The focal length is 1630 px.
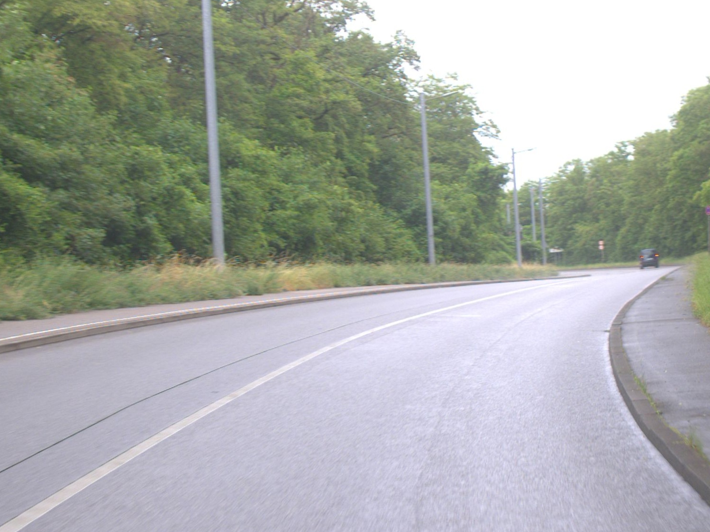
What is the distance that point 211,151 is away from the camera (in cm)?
5280

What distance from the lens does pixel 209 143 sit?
52171 millimetres

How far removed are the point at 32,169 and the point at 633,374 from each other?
21729mm

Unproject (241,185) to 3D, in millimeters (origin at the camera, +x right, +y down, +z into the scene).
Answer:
(-3711, -2593, 52971)

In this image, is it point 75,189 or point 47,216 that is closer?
point 47,216

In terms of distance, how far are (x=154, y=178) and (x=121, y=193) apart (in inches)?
190

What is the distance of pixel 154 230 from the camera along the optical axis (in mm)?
45183

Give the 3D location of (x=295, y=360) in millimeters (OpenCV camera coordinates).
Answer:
(-722, 1152, 19920)

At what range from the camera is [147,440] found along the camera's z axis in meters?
12.3

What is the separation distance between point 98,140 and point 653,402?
89.8 ft

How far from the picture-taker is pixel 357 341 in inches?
927

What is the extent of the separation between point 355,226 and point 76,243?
3750 centimetres

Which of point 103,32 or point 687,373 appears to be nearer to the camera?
point 687,373

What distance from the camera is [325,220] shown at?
209 feet

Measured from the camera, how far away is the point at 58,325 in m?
25.3

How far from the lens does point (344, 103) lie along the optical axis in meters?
76.8

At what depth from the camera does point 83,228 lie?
35.0 metres

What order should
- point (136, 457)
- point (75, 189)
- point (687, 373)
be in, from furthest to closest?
1. point (75, 189)
2. point (687, 373)
3. point (136, 457)

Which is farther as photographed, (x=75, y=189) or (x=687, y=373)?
(x=75, y=189)

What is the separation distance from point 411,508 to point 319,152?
211 ft

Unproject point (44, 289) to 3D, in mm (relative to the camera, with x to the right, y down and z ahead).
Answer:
(-5596, 427, 29261)

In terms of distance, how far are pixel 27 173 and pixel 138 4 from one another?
1272 cm

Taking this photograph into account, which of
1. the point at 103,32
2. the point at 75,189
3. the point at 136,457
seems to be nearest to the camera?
the point at 136,457
